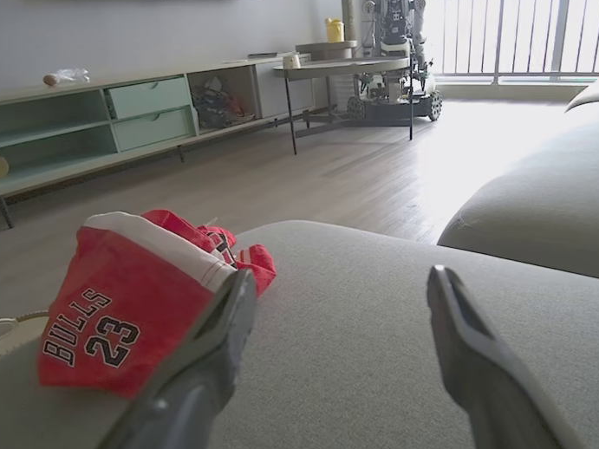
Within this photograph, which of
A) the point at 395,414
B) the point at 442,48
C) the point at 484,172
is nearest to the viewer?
the point at 395,414

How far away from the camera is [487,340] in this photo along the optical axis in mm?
80

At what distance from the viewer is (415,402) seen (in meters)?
0.282

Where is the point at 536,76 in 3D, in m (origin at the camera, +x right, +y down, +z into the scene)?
(1.653, -1.030, 2.839)

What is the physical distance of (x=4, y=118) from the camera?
176.9 cm

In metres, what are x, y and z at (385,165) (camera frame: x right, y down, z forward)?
(0.394, -0.269, 1.933)

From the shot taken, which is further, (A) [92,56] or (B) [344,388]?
(A) [92,56]

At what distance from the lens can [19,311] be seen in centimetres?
118.5

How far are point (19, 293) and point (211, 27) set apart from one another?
68.94 inches

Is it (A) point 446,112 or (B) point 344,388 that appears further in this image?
(A) point 446,112

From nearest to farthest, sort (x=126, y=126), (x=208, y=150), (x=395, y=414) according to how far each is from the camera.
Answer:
(x=395, y=414), (x=126, y=126), (x=208, y=150)

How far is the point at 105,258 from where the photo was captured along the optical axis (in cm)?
36.2

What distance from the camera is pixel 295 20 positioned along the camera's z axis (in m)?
2.811

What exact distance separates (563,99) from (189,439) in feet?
10.668

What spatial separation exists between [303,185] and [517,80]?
2.081 metres

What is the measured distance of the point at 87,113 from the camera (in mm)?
1968

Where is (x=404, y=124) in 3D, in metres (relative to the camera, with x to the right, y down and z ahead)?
(0.642, -0.608, 2.564)

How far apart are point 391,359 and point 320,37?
303.9cm

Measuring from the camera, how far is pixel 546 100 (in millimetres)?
2746

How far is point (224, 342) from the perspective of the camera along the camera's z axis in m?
0.087

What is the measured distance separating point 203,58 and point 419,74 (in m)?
1.271

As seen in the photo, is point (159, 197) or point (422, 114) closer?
point (159, 197)

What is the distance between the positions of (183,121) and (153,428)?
7.342ft
